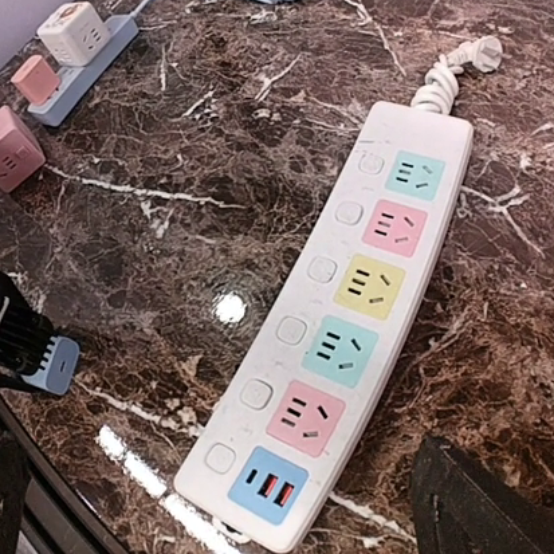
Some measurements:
(1) A horizontal line sweeps down the photo from the top edge. Which of the pink charger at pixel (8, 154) or the white power strip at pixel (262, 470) does it touch first?
Solution: the pink charger
(2) If the pink charger were dragged vertically to the bottom of the photo, would the bottom-right quarter contain it?
Solution: no
(3) Would choosing the pink charger be an error if the request was for whichever of the pink charger and the white power strip is further left in the image?
Solution: no
(4) Judging sizes from this photo as if everything were the same distance away, would you underestimate or overestimate the size of the white power strip relative to the pink charger?
Solution: overestimate
